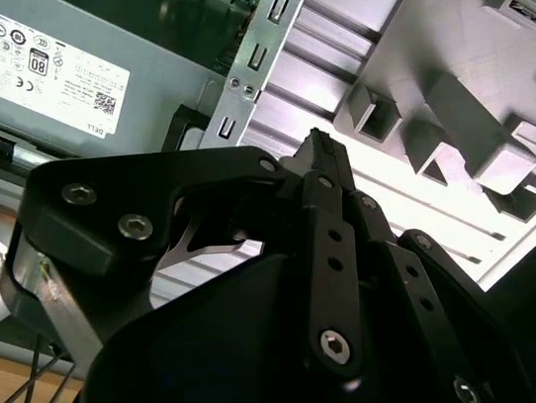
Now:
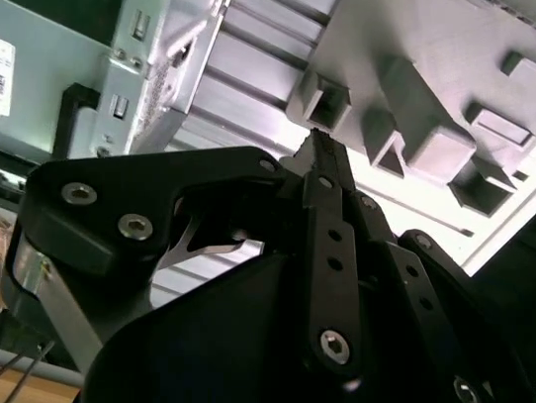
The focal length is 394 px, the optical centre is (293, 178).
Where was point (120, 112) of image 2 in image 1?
[225, 132]
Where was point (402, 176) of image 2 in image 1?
[445, 184]
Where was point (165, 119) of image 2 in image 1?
hidden
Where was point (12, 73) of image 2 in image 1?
[123, 96]
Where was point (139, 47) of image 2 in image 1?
[253, 75]
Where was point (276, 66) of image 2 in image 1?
[326, 80]
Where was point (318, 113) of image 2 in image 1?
[368, 125]
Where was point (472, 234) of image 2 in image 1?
[503, 237]
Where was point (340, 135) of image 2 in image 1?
[388, 145]
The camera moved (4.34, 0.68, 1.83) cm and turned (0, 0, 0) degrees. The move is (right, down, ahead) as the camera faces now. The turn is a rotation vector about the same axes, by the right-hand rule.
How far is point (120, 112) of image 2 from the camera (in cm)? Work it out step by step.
Match in image 1: (225, 132)
Lens distortion: small
Corrected for the turn = (225, 132) rotated by (0, 0, 0) degrees = (225, 132)
Parallax in x = 225 - 120 = 105 px
Pixels from centre = 225 - 293 = -68 px
Depth = (focal length · move right - pixels from centre · move ahead) / parallax = (394 · 4.34 - (-68) · 1.83) / 105 = (1709.96 - (-124.44)) / 105 = 1834.4 / 105 = 17.5 cm
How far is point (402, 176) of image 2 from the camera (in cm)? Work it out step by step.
Match in image 1: (445, 184)
Lens distortion: small
Corrected for the turn = (445, 184) rotated by (0, 0, 0) degrees = (445, 184)
Parallax in x = 445 - 402 = 43 px
Pixels from centre = 445 - 293 = 152 px
Depth = (focal length · move right - pixels from centre · move ahead) / parallax = (394 · 4.34 - 152 · 1.83) / 43 = (1709.96 - 278.16) / 43 = 1431.8 / 43 = 33.3 cm
